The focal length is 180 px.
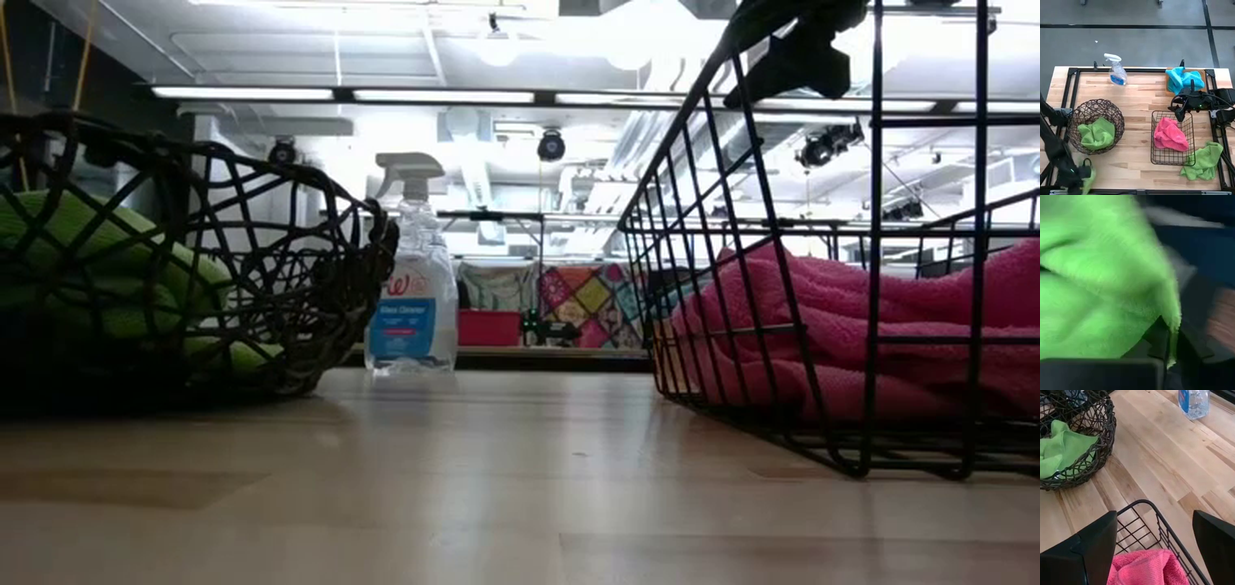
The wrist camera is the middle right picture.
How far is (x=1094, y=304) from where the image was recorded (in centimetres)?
13.3

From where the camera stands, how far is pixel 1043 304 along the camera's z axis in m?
0.130

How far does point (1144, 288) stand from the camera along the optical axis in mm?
116

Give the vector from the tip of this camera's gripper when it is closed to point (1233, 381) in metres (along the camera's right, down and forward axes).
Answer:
(0.001, 0.001, -0.069)

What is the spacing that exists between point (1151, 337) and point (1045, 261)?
9.2 centimetres

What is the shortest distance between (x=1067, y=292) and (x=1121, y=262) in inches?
1.81

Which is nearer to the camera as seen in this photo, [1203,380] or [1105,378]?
[1105,378]

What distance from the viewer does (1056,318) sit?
12.9 cm

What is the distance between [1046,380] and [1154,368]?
0.022 m

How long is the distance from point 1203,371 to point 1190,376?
0.016 meters

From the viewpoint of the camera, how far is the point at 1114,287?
0.119m

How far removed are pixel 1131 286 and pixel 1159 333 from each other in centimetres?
4.8

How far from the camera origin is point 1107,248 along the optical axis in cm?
12.3

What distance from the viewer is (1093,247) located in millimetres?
124

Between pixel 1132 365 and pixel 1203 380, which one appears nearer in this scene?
pixel 1132 365

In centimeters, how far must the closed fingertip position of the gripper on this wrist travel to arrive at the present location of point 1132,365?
7.7

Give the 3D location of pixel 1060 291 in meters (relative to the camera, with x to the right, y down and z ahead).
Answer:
(-0.055, -0.001, 0.132)

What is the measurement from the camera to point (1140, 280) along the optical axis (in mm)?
116

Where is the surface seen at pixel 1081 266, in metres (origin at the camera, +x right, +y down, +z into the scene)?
(-0.037, -0.018, 0.122)

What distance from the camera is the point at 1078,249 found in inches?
4.91

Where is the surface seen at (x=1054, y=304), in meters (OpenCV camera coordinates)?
(-0.058, 0.008, 0.130)
